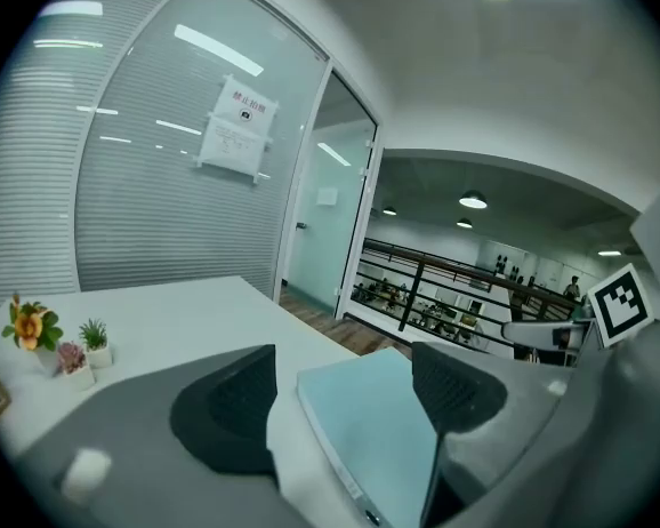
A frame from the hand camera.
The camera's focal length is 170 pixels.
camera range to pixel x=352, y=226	1.8 m
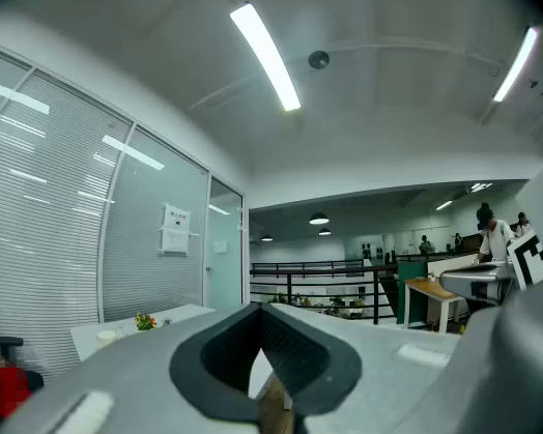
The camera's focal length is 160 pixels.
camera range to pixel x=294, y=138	2.9 m
